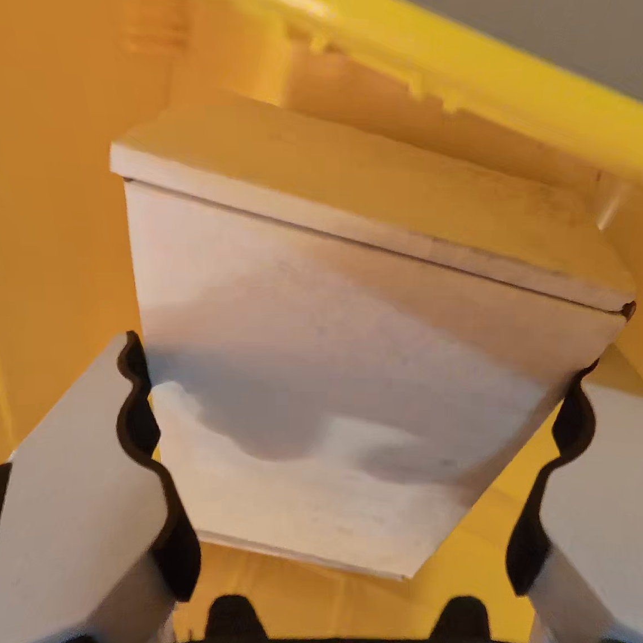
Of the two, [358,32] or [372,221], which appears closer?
[358,32]

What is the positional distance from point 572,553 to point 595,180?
4.67 inches

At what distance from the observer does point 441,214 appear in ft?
0.316

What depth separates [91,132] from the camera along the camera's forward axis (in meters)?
0.139

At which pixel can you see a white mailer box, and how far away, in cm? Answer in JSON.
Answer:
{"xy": [330, 354], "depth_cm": 11.0}

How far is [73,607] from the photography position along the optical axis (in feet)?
0.194

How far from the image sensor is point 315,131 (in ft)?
0.393

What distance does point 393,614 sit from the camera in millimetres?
189

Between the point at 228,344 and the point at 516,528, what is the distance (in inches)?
2.98

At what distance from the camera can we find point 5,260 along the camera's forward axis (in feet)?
0.424

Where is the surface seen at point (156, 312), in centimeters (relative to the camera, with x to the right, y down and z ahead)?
(-3.8, -0.1, 11.1)

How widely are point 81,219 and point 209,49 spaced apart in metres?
0.066

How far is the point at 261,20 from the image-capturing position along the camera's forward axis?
0.483 ft

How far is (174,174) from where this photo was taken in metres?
0.091

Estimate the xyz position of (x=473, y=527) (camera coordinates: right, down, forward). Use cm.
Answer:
(8.2, 11.0, 22.3)

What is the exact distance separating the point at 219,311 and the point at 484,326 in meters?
0.061
